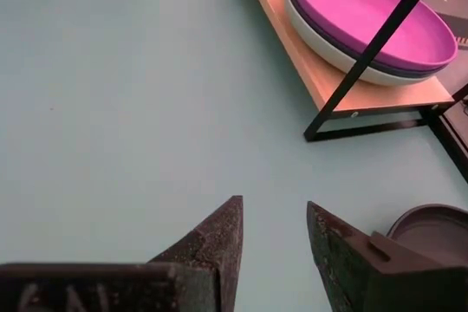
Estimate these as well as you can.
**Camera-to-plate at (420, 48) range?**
around 31 cm

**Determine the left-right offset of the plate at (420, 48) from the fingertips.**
right 19 cm

